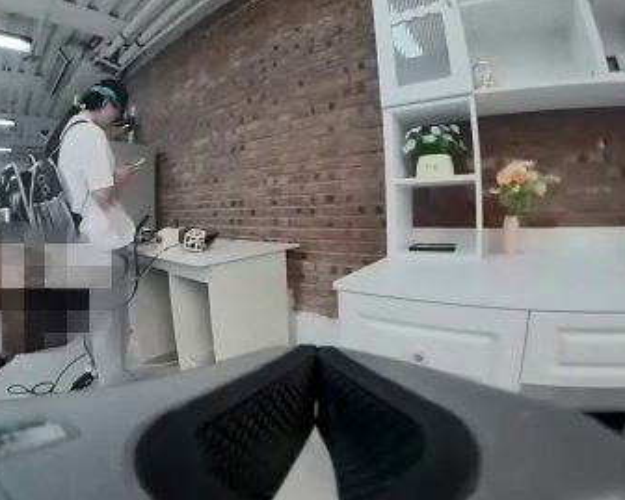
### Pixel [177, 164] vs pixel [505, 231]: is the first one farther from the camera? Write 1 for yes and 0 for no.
1

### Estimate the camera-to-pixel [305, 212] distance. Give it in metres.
approximately 1.46m

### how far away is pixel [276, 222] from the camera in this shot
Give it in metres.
approximately 1.58m

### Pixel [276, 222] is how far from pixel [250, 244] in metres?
approximately 0.20m

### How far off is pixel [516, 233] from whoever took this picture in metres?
approximately 0.80m

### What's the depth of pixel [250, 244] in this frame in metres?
approximately 1.52m

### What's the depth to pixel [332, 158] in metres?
approximately 1.34m

